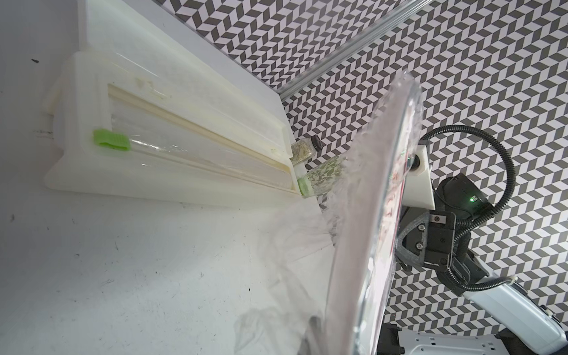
Estimate the depth separation of pixel (222, 285) relative to the plate at (361, 222). No need to be exact.
26 centimetres.

Looking at this photo, is pixel (232, 332) or pixel (86, 150) farther from where the picture was taken?
Pixel (232, 332).

Between pixel (560, 256) and pixel (43, 315), which is further from where the shot was taken?
Pixel (560, 256).

What distance is pixel (514, 9) from the camera at? No need to be exact.
58 centimetres.

What depth does the camera see pixel (567, 294) at? No need to be exact.
53 centimetres.

Could you tell me how far apart pixel (514, 9) and the plate at (361, 222) really are? No need to be exact.
91 centimetres.

Can you measure pixel (560, 256) to pixel (43, 315)? No need to be exact.
101 centimetres.

